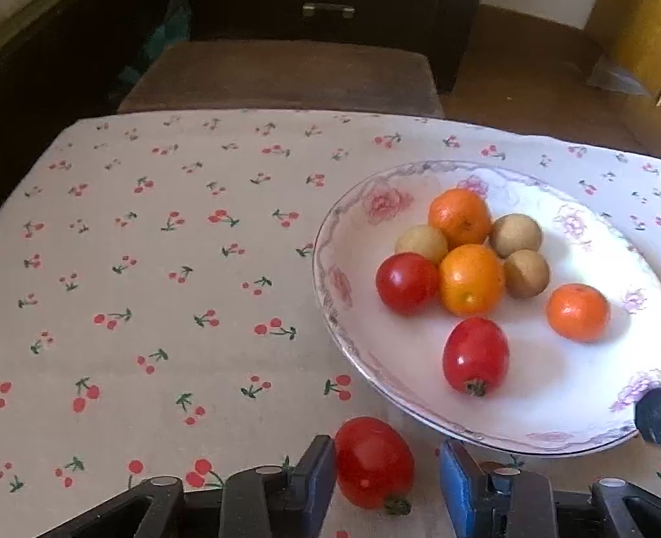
(1) Tell which is farther away: the white plate at (646, 313) or point (498, 184).
Solution: Point (498, 184)
(2) Compared to point (408, 217), how much farther from the lens is point (182, 1)?
Solution: 18.6 inches
(3) Figure out whether point (486, 173) or point (192, 383) is nearer the camera.
Solution: Point (192, 383)
(4) Which sits closer to the camera, point (262, 246) or point (283, 347), in this frame?
Solution: Point (283, 347)
(5) Give an estimate of the distance between point (192, 383) and the white plate at (646, 313).
Solution: 9.0 inches
